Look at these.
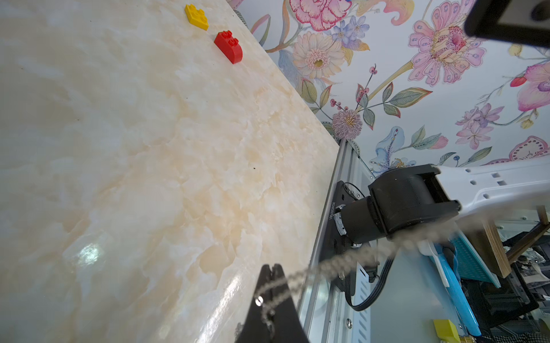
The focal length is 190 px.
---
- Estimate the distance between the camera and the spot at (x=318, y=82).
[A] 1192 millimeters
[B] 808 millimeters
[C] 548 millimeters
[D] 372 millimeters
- [C]
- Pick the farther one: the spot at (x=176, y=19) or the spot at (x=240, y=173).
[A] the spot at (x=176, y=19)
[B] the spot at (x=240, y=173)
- [A]
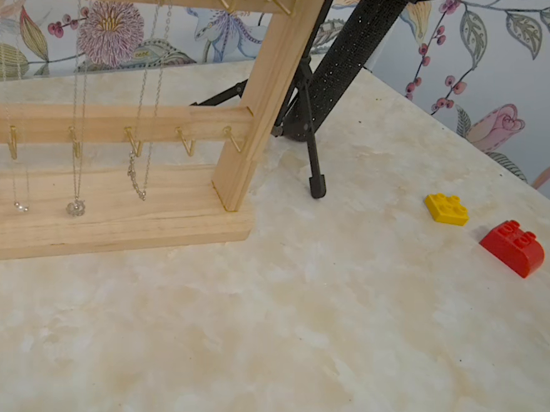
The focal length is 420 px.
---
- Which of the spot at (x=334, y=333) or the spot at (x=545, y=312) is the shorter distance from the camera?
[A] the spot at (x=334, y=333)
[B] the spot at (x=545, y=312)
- [A]
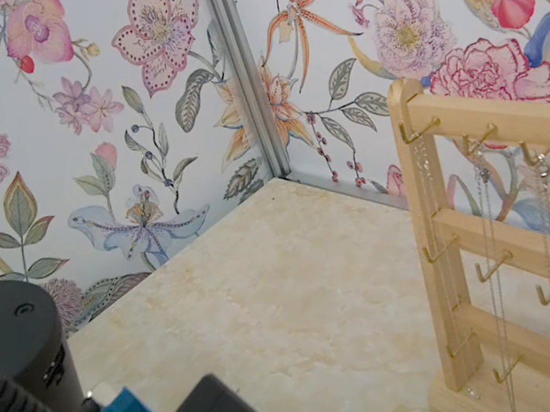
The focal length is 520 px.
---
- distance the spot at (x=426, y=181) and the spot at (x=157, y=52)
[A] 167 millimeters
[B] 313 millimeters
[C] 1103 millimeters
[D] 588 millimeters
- [D]
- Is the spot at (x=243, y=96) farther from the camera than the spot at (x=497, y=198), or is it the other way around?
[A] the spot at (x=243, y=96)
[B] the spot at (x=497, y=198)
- [A]
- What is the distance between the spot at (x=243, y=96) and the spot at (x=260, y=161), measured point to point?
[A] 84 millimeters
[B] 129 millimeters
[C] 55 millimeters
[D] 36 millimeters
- [B]
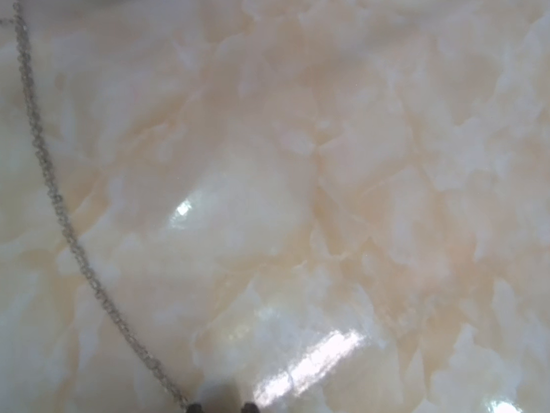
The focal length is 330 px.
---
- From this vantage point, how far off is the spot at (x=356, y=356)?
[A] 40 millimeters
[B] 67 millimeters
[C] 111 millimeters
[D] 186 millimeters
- [C]
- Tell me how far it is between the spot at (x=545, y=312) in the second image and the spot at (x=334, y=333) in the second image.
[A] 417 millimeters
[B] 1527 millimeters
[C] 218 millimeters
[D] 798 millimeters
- [C]
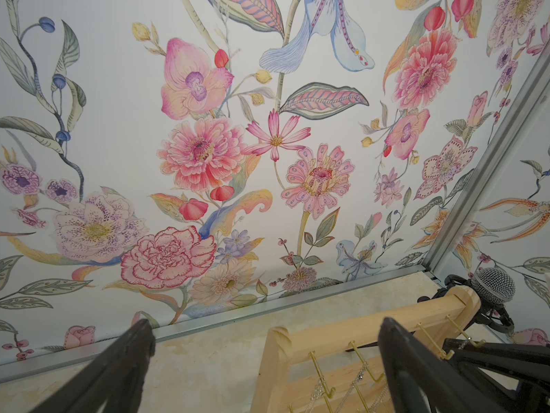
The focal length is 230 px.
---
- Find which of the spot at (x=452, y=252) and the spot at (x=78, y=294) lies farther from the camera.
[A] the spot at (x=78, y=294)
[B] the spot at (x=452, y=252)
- [B]
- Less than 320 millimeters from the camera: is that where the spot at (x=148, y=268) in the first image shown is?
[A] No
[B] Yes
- [B]
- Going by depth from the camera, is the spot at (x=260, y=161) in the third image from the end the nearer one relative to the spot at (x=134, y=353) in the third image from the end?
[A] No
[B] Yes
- [A]
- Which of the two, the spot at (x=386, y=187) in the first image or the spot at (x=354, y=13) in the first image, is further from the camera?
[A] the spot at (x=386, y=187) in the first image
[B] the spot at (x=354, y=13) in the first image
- [B]
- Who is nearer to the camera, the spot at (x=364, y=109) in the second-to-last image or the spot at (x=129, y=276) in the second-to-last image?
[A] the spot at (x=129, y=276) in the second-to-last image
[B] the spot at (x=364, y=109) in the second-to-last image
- [A]
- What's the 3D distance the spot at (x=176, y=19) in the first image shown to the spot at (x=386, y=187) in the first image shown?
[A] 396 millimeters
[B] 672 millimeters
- [A]
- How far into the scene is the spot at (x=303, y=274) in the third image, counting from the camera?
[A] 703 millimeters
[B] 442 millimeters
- [A]
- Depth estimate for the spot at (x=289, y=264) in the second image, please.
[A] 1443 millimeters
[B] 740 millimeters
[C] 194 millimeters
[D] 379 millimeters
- [D]
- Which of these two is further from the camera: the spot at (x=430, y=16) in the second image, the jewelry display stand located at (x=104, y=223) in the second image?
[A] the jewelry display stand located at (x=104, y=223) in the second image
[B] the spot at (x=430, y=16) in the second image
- [B]
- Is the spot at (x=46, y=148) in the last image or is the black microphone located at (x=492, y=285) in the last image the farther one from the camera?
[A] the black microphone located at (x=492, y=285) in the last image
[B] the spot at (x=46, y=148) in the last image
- [A]
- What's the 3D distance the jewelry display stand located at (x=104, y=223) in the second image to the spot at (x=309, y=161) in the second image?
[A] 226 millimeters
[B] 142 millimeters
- [A]
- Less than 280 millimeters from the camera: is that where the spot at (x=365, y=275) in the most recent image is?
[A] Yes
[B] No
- [B]
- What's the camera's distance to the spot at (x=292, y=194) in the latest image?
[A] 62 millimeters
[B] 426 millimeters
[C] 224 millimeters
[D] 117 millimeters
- [B]
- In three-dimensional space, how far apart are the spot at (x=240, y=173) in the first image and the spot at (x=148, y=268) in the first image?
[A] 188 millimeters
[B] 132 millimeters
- [B]
